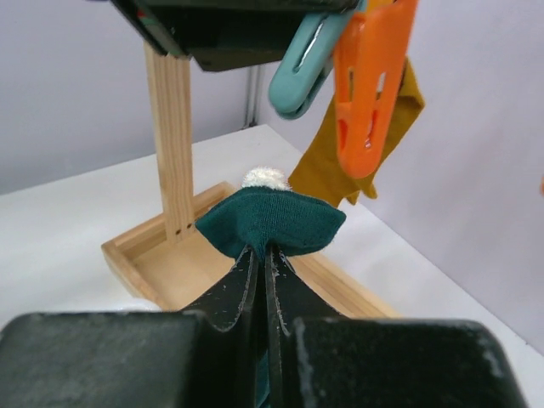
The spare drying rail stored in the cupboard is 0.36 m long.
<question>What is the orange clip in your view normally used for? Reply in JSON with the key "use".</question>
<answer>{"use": "gripping fabric or clothing so it can hang"}</answer>
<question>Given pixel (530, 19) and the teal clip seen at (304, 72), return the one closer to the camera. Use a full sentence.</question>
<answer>Looking at pixel (530, 19) and the teal clip seen at (304, 72), the camera sits closer to the teal clip seen at (304, 72).</answer>
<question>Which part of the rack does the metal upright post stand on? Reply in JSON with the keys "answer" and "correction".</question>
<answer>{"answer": "a shallow wooden frame-like base", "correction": "the upright post is wooden, not metal"}</answer>
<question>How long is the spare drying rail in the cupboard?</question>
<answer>The spare drying rail in the cupboard is 0.36 m long.</answer>
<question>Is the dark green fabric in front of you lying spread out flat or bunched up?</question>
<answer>The dark green fabric is bunched up between your gripper's fingers.</answer>
